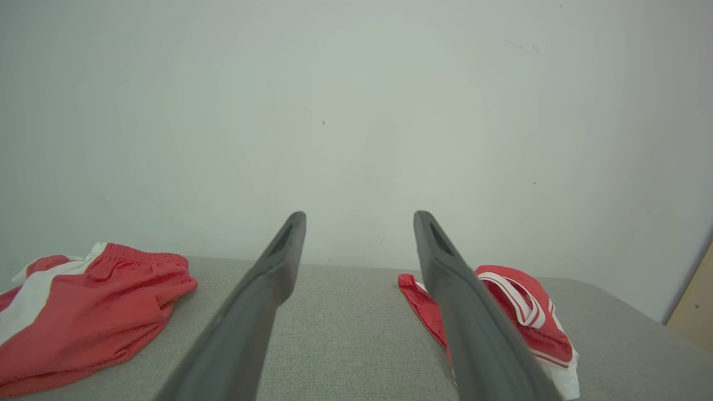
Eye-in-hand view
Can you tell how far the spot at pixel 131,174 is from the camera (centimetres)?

Roughly 52.4 cm from the viewpoint.

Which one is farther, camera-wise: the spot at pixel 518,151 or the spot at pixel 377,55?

The spot at pixel 518,151 is the more distant one.

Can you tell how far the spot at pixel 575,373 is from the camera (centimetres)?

27.6 cm from the camera.

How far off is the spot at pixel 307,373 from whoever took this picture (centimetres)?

The spot at pixel 307,373 sits about 25.2 cm away.

